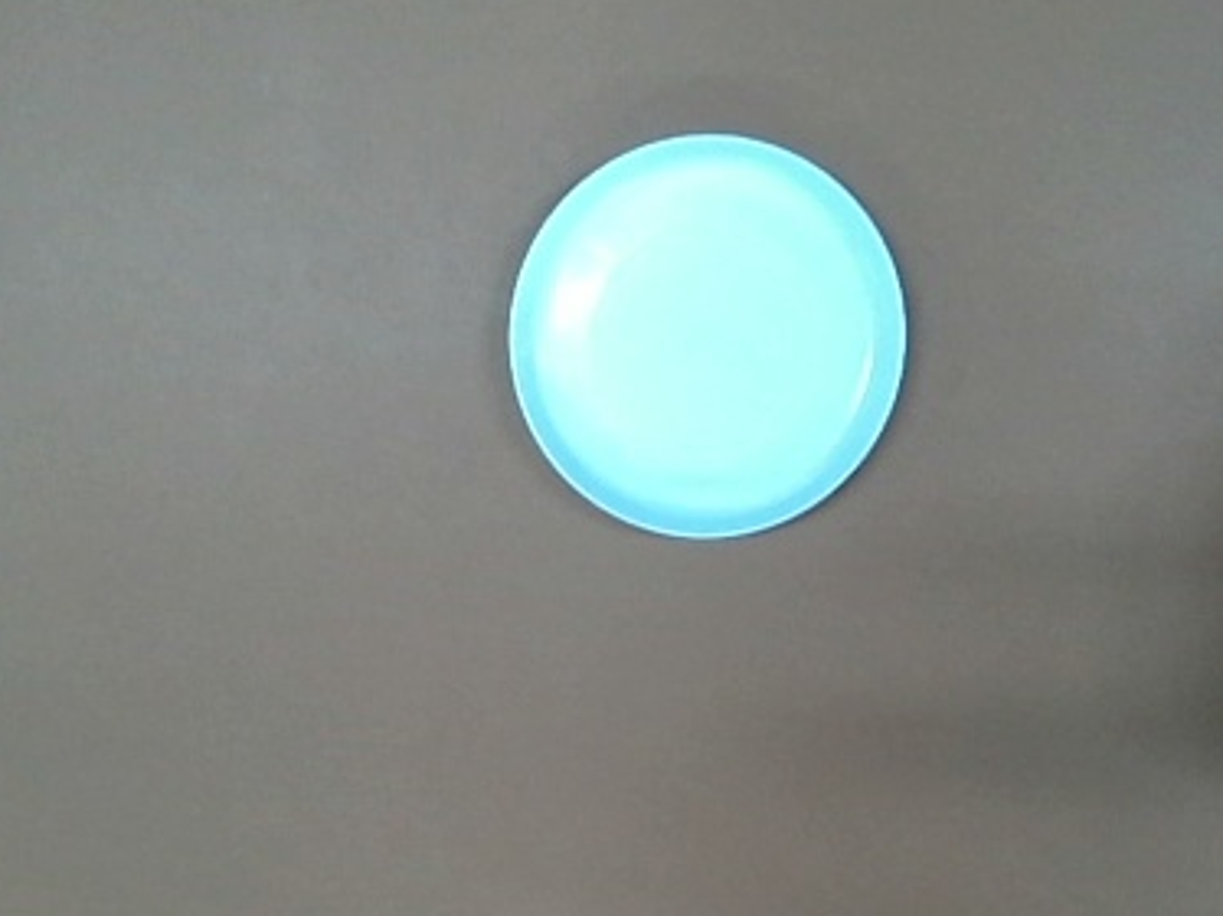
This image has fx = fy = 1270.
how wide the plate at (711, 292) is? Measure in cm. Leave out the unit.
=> 18.5
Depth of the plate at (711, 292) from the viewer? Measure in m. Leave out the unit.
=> 0.598
